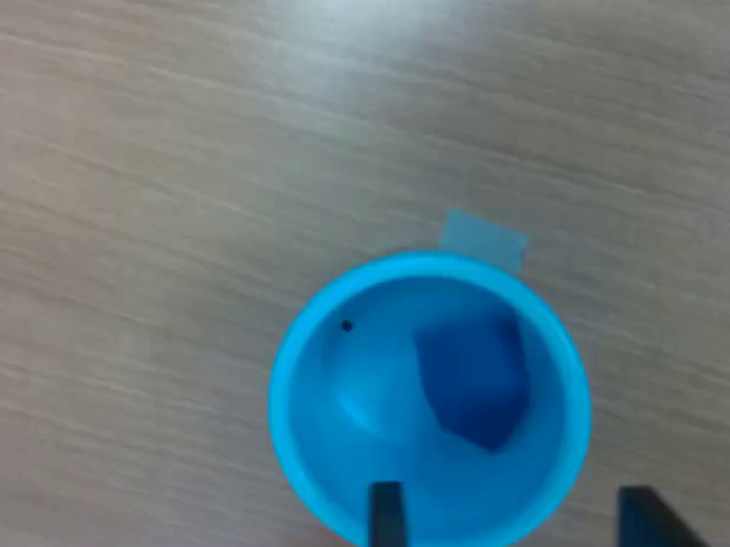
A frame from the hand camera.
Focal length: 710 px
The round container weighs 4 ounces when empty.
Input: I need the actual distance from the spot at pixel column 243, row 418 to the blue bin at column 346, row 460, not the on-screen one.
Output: Approximately 64 mm.
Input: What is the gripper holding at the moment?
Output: Nothing that can be seen
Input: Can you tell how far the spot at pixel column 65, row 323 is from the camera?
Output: Looks like 306 mm.
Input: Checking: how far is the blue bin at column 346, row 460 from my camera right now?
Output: The camera is 262 mm from the blue bin at column 346, row 460.
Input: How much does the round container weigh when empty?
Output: 4 ounces
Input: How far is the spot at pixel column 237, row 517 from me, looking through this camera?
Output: 316 mm from the camera.
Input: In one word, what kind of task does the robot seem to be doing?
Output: Sorting
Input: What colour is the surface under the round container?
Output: Greyish brown
